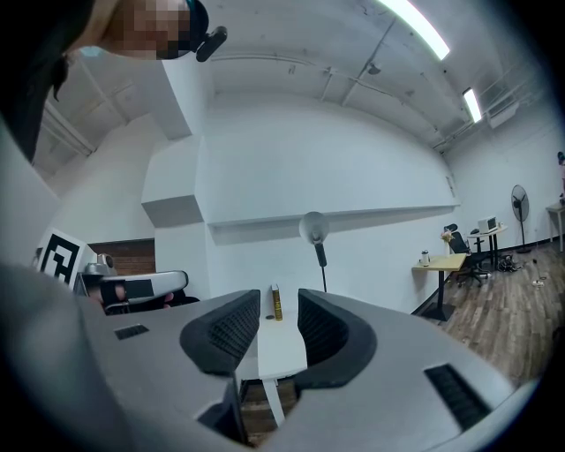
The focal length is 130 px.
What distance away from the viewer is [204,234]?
80.9 centimetres

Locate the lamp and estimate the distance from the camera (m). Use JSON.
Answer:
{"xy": [313, 228], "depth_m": 0.651}

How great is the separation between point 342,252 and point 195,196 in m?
1.230

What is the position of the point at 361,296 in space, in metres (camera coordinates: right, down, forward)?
(0.767, 0.697, 1.075)

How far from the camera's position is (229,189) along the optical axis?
0.923 m

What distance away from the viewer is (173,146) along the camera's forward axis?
0.742m

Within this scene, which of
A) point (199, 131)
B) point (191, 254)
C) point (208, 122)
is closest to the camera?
point (191, 254)

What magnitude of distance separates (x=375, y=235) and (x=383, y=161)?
92.6 cm

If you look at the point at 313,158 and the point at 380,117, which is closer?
the point at 313,158

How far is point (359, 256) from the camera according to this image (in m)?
1.155

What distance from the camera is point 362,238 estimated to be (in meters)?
1.201

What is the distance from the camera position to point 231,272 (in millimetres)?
956

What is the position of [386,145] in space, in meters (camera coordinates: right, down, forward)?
(1.487, -1.109, 1.446)

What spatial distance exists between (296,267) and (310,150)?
3.410 feet

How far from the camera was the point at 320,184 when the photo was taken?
1.064m

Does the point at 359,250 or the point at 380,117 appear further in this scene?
the point at 380,117

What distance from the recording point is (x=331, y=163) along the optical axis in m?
1.140

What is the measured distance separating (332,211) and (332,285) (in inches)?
25.05
